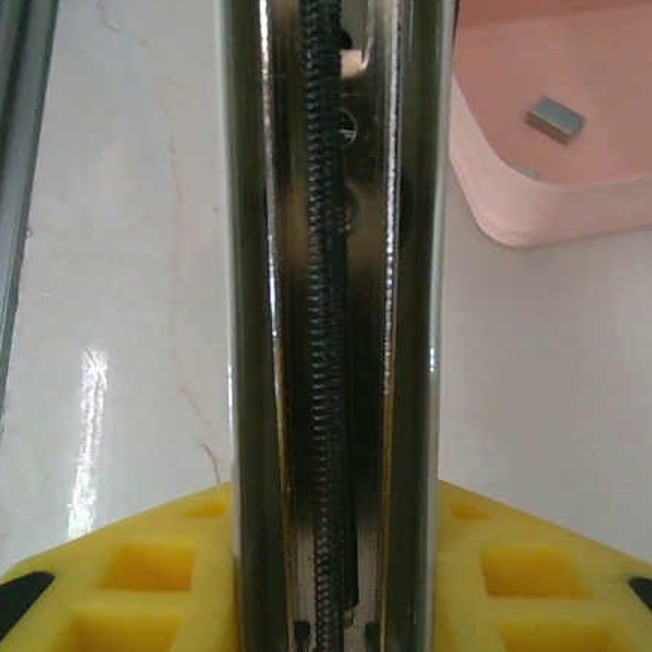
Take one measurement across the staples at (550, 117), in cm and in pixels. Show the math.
Real span ~ 2.1 cm
Endpoints: (531, 106), (577, 133)
Span in pixels = sqrt((577 - 531)**2 + (133 - 106)**2) = 53 px
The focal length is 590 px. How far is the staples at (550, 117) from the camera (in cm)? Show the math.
Depth = focal length * real span / span in pixels = 590 * 2.1 / 53 = 23.4 cm
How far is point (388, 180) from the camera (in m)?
0.054
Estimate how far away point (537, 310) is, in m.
0.200
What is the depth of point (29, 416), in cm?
18.2
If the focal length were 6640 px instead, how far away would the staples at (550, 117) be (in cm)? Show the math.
Depth = focal length * real span / span in pixels = 6640 * 2.1 / 53 = 263.1 cm
